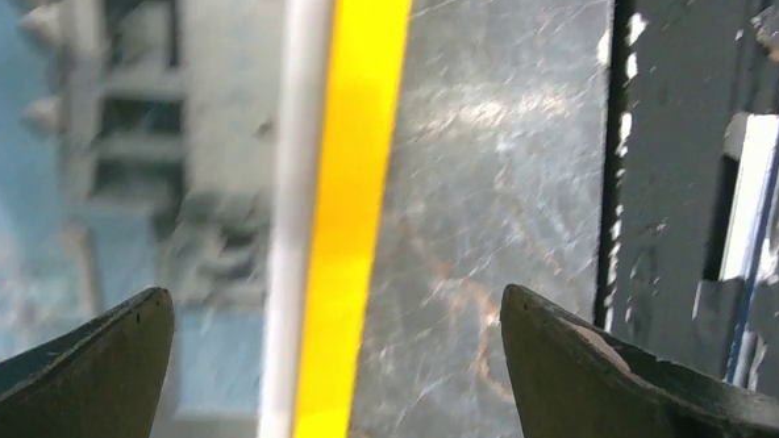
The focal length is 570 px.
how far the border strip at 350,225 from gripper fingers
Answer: 6 centimetres.
